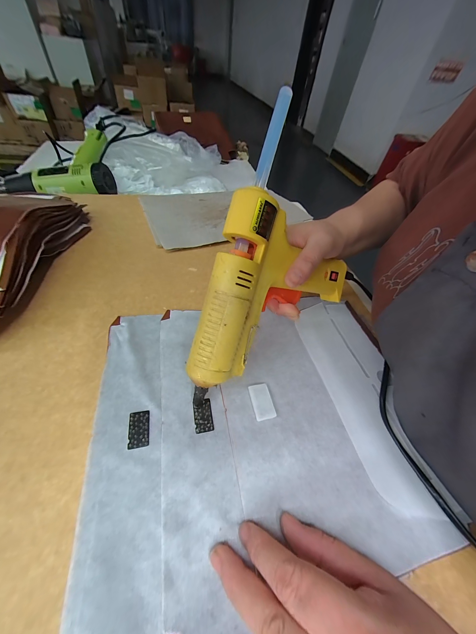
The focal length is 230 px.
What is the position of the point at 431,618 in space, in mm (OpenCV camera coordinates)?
(97, 152, 112)

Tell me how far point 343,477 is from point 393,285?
18.0 centimetres

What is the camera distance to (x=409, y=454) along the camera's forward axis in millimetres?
199

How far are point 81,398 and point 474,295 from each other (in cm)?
32.3

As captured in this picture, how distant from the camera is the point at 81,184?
487 mm

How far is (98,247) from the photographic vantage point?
35.1cm

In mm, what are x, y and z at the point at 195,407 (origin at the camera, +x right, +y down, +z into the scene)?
(-39, 83, 204)

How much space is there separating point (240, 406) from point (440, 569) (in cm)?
17.2

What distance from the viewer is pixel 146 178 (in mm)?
562

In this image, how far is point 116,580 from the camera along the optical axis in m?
0.134

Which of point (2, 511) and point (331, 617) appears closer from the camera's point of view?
point (331, 617)

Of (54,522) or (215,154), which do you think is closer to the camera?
(54,522)

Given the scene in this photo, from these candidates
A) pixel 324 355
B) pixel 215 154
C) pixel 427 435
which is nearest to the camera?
pixel 427 435

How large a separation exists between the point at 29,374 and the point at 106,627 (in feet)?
0.643

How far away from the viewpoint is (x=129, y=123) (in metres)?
0.600

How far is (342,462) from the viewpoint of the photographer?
18.6cm

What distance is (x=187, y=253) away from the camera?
358mm

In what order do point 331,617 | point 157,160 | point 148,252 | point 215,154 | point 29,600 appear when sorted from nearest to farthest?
1. point 331,617
2. point 29,600
3. point 148,252
4. point 157,160
5. point 215,154

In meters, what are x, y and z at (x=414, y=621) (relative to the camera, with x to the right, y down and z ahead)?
(0.083, 0.144, 0.105)

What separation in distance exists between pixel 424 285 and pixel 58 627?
1.082 feet

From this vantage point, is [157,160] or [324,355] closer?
[324,355]

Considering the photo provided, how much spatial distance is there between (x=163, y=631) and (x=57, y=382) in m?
0.193

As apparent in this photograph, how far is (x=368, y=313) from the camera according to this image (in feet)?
1.023
